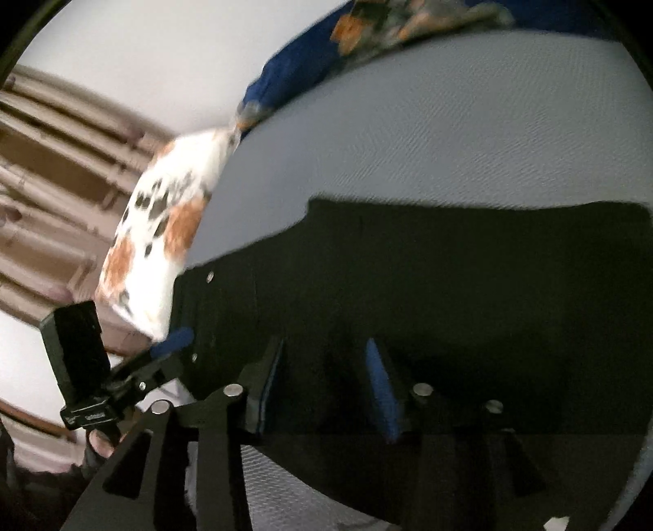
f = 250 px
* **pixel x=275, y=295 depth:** 9.5 inches
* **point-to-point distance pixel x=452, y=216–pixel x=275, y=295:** 6.8 inches
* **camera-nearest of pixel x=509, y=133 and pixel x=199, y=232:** Pixel x=509, y=133
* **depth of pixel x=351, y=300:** 7.3 inches
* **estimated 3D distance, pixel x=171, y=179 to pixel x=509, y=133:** 29.7 inches
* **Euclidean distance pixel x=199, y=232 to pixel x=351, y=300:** 18.9 inches
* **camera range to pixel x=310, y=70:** 13.9 inches
